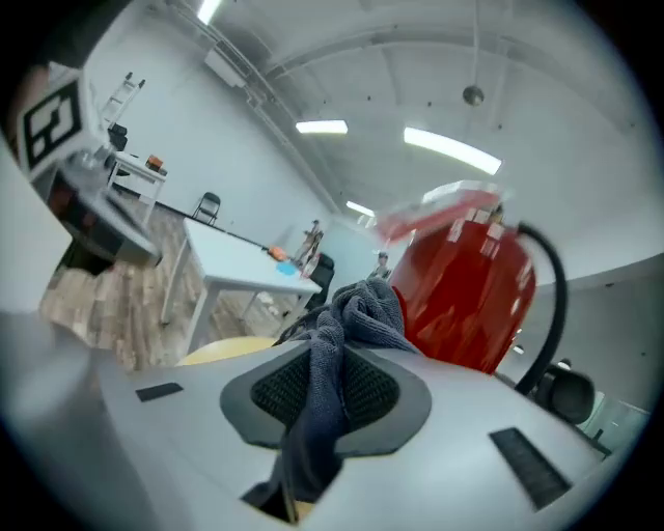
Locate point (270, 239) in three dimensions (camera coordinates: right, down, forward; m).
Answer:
(-1.988, -0.814, 5.044)

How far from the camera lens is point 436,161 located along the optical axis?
97.02 inches

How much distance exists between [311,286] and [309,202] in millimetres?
4879

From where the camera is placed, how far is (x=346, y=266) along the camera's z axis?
590.6 cm

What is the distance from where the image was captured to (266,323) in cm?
170.6

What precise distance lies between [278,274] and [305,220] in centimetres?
510.0

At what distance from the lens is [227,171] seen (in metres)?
3.038

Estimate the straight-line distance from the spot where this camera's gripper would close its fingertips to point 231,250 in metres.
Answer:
0.916

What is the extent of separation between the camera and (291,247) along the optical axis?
5944 millimetres

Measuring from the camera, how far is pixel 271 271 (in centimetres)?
94.2

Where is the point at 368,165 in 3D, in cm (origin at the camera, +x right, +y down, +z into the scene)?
(111.3, -278.2, 396.7)

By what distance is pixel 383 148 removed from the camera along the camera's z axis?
3.053 m

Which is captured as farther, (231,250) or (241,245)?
(241,245)

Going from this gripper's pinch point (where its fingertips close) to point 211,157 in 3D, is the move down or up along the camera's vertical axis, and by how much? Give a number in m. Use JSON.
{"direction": "up", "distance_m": 2.403}

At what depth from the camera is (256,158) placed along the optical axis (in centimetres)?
335.5

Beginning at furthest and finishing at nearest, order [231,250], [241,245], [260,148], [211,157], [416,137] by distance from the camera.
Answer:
[260,148] → [211,157] → [416,137] → [241,245] → [231,250]

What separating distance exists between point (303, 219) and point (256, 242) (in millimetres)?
1898

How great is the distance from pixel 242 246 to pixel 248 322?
94.1 cm

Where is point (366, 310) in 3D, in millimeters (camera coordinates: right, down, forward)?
(25, 32, 103)

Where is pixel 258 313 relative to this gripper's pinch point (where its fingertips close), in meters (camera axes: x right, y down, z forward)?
(-0.856, 0.563, 1.667)

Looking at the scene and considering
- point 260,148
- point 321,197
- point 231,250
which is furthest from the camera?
point 321,197

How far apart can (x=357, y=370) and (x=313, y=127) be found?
3428 mm

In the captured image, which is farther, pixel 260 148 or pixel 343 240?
pixel 343 240

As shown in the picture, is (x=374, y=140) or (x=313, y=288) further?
(x=374, y=140)

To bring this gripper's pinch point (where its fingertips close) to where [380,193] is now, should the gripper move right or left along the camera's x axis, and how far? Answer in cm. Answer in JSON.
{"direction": "right", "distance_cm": 175.8}

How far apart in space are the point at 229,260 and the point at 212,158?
3698mm

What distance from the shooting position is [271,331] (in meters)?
1.628
